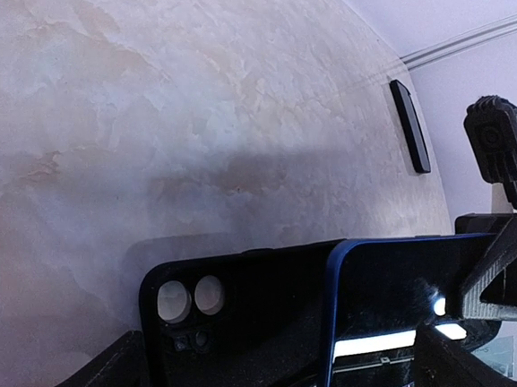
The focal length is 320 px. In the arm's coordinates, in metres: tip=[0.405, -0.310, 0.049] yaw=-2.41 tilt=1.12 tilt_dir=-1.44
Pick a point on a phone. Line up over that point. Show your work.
Phone: at (392, 282)
Going straight down, the gripper lands at: (209, 342)
Gap right in the picture ~ 0.038 m
Gap up in the picture ~ 0.021 m
Picture right, in the arm's axes = (cos(yaw), sin(yaw)) = (cos(-2.41), sin(-2.41)) = (-0.744, -0.668)
Picture up, in the arm's axes = (-sin(yaw), cos(yaw)) = (0.668, -0.744)
Move = gap right * picture right + gap up * picture up = 0.038 * (-0.744, -0.668) + 0.021 * (0.668, -0.744) = (-0.014, -0.041) m
Goal = tip + move = (0.405, -0.310) + (-0.014, -0.041) = (0.391, -0.351) m
Length of the move = sqrt((-0.014)**2 + (-0.041)**2) = 0.043 m
Lined up before moving (within 0.02 m)? 0.043 >= 0.02, so no
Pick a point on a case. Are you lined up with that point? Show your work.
Case: at (248, 327)
Going straight down, the gripper lands at: (209, 342)
Gap right in the picture ~ 0.022 m
Gap up in the picture ~ 0.006 m
Picture right, in the arm's axes = (cos(yaw), sin(yaw)) = (cos(-2.41), sin(-2.41)) = (-0.744, -0.668)
Picture up, in the arm's axes = (-sin(yaw), cos(yaw)) = (0.668, -0.744)
Move = gap right * picture right + gap up * picture up = 0.022 * (-0.744, -0.668) + 0.006 * (0.668, -0.744) = (-0.012, -0.019) m
Goal = tip + move = (0.405, -0.310) + (-0.012, -0.019) = (0.393, -0.329) m
Length of the move = sqrt((-0.012)**2 + (-0.019)**2) = 0.022 m
Lined up (within 0.02 m)? 0.022 >= 0.02, so no
